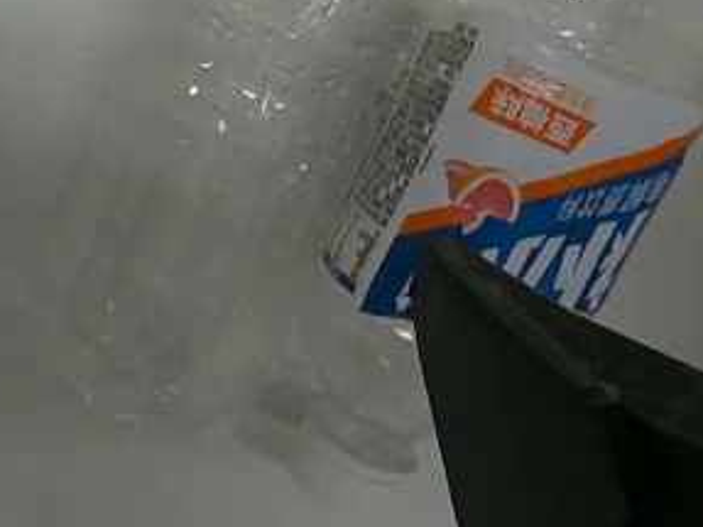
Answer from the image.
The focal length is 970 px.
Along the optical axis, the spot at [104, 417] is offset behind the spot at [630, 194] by six centimetres.
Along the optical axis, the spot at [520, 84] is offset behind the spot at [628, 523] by twelve centimetres.
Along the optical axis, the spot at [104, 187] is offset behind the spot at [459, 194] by four centimetres.
